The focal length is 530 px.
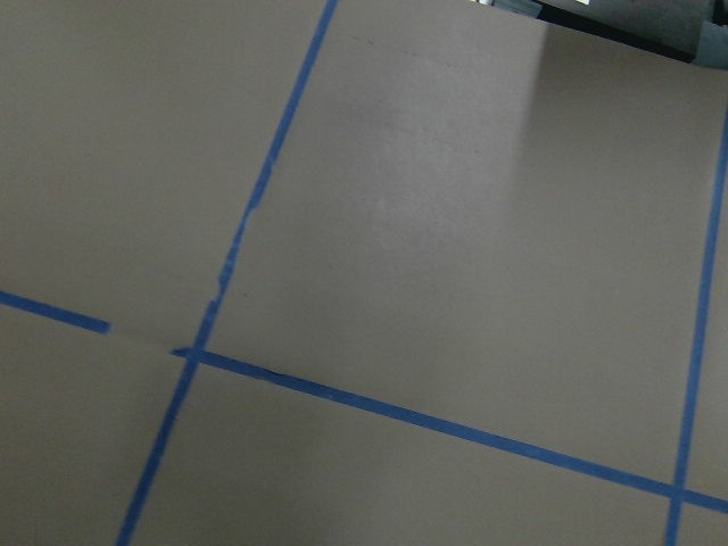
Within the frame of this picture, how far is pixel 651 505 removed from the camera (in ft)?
1.361

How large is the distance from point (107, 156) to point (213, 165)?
0.090 meters

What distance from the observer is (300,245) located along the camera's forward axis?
44.6 centimetres

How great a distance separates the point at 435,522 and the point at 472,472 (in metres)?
0.047

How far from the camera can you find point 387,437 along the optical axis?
413mm

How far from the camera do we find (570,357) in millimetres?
439

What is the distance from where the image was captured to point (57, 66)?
0.471 m

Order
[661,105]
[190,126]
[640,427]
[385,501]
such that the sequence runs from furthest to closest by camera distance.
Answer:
[661,105], [190,126], [640,427], [385,501]

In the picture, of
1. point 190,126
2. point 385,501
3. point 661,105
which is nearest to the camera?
point 385,501

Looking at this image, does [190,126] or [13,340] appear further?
[190,126]

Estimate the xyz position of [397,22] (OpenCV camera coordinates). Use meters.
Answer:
(0.031, -0.240, 0.507)

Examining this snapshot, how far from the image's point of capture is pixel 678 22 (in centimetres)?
57.5

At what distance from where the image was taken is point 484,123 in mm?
487

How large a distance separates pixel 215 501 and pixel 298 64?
380 mm

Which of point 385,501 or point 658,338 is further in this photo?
point 658,338

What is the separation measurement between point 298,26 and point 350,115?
0.105 m

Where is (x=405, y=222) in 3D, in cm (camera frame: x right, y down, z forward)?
(3.5, -4.3, 45.8)

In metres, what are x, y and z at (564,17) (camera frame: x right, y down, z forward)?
(0.218, -0.277, 0.573)

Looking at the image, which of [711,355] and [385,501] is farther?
[711,355]

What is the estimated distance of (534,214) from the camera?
0.468 m

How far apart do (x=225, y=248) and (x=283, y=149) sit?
4.05 inches

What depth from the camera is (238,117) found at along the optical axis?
0.471 metres

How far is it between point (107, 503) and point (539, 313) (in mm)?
369
